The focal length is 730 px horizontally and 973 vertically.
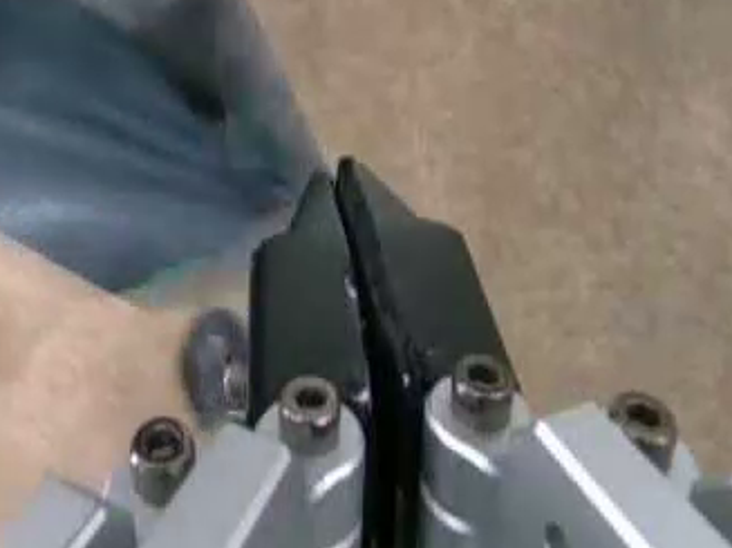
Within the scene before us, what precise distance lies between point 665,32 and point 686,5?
0.052 ft

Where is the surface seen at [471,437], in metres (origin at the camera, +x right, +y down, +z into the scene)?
(0.012, 0.014, 0.088)

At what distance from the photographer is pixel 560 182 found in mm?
455

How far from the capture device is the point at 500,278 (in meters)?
0.461

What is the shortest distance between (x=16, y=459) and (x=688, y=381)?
0.492 meters

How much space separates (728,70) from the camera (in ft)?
1.415

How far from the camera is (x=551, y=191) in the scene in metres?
0.457

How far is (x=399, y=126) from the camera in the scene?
0.499 meters

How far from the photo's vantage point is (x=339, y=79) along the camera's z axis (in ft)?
1.709

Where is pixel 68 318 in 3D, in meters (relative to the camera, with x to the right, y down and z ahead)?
(-0.248, 0.028, 0.580)

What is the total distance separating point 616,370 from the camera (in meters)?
0.429

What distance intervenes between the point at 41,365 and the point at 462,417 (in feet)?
1.870

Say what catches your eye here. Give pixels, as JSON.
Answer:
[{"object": "bag", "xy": [7, 1]}]

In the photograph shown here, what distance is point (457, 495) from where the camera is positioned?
8.9cm

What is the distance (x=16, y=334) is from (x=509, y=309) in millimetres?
412
